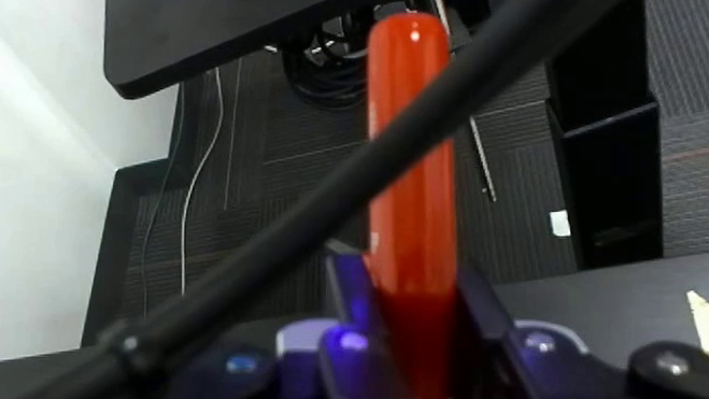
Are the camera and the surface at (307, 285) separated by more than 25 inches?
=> yes
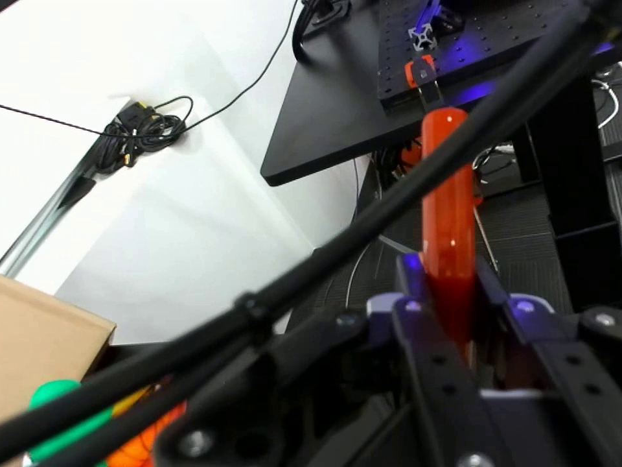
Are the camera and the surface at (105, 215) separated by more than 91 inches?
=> no
